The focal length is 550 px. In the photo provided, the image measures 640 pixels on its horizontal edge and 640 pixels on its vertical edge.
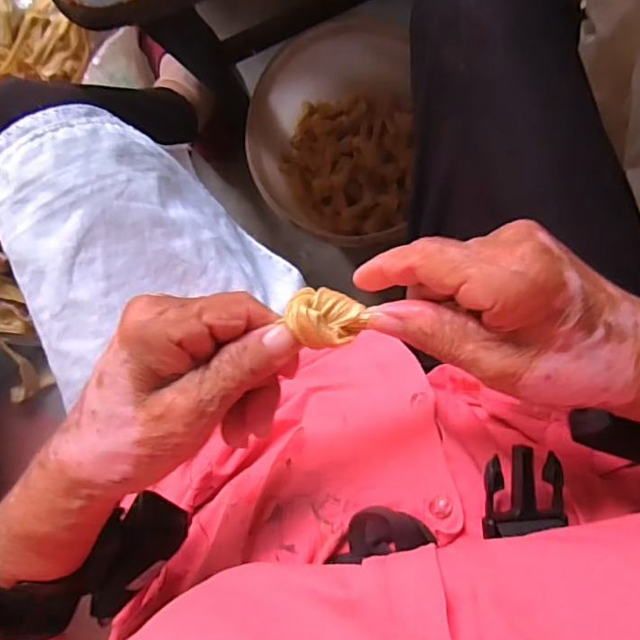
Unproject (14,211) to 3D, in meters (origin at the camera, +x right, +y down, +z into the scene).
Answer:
(-0.208, -0.074, 0.374)

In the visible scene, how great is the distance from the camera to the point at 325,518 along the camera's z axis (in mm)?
260

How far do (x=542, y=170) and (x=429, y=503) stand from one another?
21.2cm

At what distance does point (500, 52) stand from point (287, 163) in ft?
1.407

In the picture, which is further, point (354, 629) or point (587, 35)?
point (587, 35)

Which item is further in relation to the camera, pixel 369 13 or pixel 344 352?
pixel 369 13

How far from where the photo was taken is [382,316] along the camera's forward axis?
233mm

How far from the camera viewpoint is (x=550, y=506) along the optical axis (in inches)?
9.63

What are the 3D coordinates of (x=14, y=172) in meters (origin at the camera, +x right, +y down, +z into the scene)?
(-0.204, -0.099, 0.367)

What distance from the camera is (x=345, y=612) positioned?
19.9cm

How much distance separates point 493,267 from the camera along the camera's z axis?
19.6cm

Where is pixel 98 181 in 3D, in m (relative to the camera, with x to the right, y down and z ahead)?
(-0.152, -0.095, 0.376)

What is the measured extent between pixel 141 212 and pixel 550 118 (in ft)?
0.905

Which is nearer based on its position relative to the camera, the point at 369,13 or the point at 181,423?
the point at 181,423

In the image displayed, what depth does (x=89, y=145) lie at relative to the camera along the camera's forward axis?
37.8 centimetres

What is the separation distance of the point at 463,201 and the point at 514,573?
0.235m

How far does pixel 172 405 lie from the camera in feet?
0.695

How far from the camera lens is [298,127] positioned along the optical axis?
2.373ft

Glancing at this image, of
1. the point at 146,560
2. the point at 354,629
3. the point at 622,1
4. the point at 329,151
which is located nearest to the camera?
the point at 354,629

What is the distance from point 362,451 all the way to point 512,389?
0.104m

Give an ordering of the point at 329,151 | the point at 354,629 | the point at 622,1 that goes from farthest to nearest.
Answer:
the point at 329,151 → the point at 622,1 → the point at 354,629

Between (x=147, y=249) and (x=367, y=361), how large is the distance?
17.5 cm

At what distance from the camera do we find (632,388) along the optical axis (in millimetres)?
206
